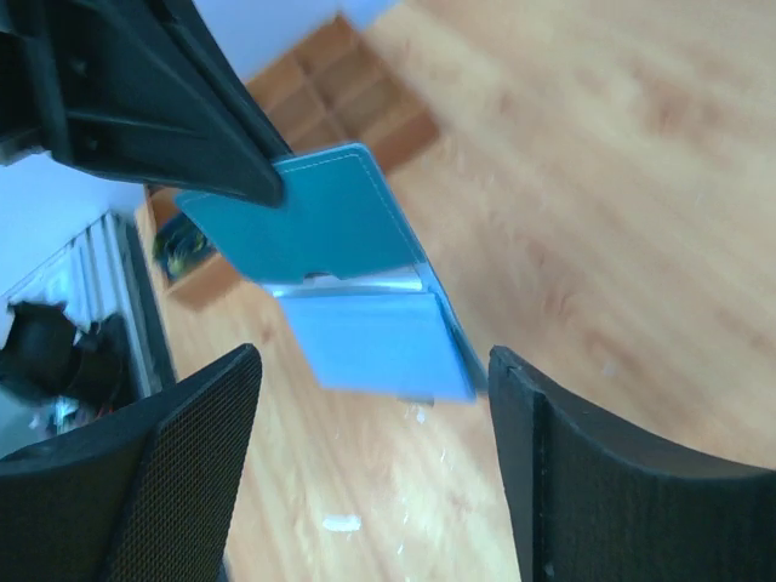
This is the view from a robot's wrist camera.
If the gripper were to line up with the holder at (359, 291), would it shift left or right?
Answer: Left for the holder at (359, 291).
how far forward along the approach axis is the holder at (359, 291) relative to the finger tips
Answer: Something like 6.7 centimeters.
